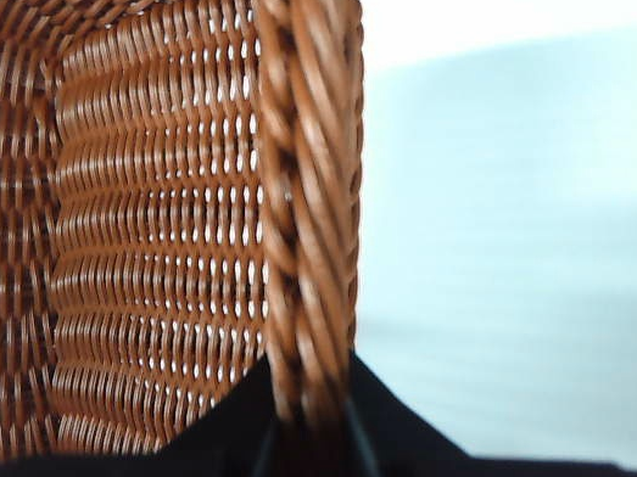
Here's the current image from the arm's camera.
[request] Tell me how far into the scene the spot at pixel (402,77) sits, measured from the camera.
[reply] 15.8 in
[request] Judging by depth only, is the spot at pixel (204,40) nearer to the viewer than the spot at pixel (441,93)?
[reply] yes
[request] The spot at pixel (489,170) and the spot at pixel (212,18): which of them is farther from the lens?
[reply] the spot at pixel (489,170)
